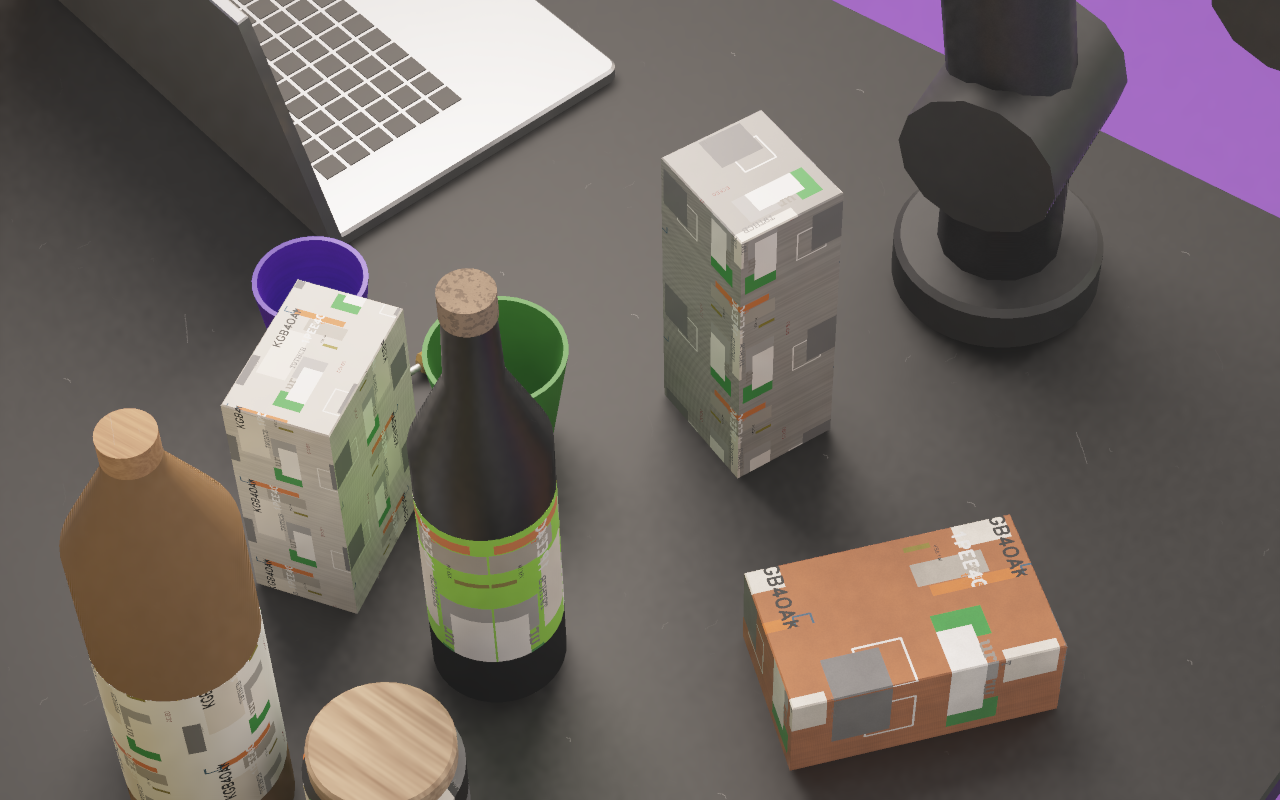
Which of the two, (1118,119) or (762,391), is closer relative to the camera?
(762,391)

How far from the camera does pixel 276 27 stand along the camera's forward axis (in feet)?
6.264

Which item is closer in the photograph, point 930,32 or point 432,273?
point 432,273

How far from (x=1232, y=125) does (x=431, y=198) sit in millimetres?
1494

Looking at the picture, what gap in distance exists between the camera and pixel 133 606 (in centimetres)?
133.1

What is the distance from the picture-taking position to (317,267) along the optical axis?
1.699 m

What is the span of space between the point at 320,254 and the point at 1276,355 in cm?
58.6

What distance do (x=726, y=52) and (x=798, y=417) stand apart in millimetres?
346

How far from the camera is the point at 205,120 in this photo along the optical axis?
1.836 meters

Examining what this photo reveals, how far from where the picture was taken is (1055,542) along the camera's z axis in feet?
5.373

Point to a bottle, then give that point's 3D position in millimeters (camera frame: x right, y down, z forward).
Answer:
(486, 508), at (-78, 55, 1437)

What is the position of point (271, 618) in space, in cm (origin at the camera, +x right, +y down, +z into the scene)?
(-21.1, 12.5, 161.2)

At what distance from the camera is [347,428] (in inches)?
59.52

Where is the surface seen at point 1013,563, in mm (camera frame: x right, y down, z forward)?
(206, 90, 1553)

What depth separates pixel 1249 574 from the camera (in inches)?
63.81

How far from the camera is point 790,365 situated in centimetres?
162.1

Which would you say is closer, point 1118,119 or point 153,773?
point 153,773

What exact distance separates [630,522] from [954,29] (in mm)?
341
